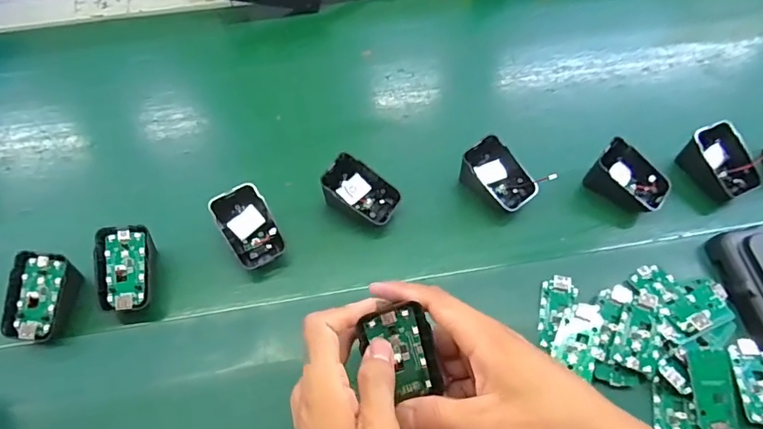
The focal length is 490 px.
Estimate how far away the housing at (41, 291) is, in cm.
39.0
